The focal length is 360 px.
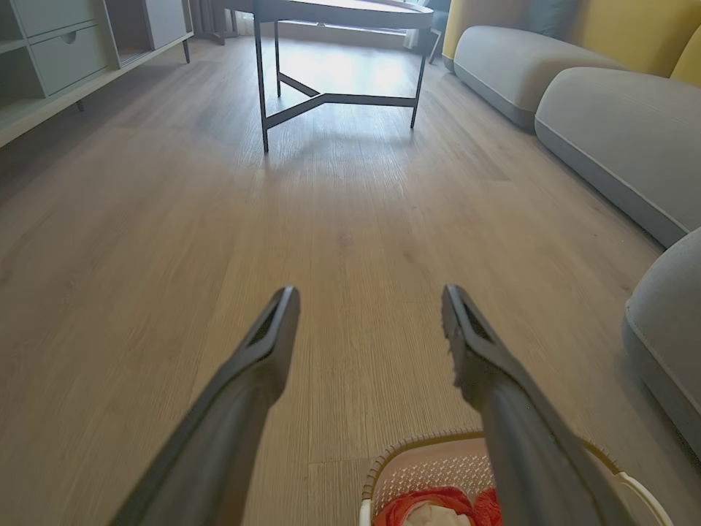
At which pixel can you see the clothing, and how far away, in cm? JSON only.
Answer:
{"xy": [439, 503], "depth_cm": 42.6}

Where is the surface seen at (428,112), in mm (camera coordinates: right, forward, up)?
(394, 1764, 772)

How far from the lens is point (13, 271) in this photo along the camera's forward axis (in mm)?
800

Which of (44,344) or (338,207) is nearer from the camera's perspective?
(44,344)

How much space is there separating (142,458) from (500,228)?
0.950 m

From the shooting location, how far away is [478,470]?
0.442 m

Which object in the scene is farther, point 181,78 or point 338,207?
point 181,78

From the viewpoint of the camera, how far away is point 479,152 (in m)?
1.411

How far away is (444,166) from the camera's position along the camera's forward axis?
1287 mm

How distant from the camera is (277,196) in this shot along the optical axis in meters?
1.076

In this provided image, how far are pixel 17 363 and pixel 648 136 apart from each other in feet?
5.122

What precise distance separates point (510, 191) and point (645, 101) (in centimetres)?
47.3

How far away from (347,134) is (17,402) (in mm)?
1272

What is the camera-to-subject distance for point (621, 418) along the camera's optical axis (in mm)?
576

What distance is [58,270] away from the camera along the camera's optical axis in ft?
2.642

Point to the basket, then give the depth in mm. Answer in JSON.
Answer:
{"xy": [421, 467], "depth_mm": 417}

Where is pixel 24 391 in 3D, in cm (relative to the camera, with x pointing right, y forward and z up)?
(-52.1, 59.9, -20.5)

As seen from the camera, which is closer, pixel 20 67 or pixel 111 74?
pixel 20 67

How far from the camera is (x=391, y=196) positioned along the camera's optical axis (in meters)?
1.110
